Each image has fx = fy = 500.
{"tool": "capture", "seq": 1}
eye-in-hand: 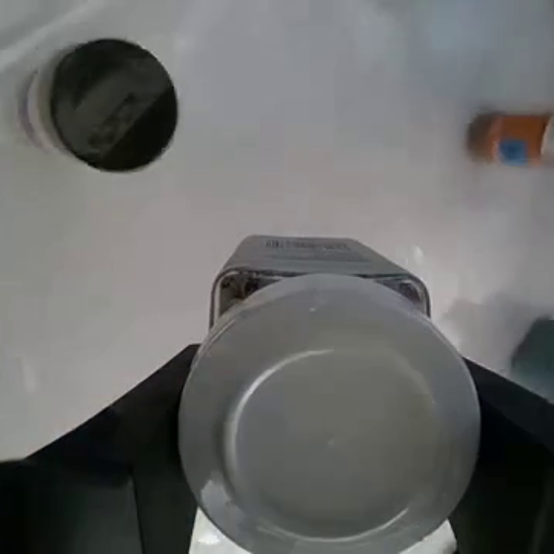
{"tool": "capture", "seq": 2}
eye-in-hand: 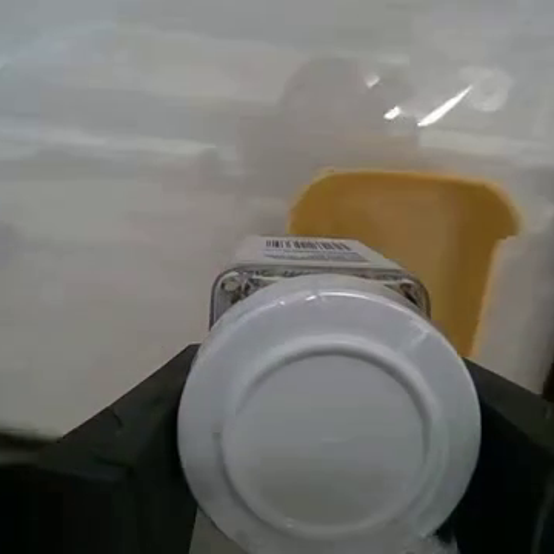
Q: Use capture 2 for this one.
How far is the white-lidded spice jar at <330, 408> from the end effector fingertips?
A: 3.8 cm
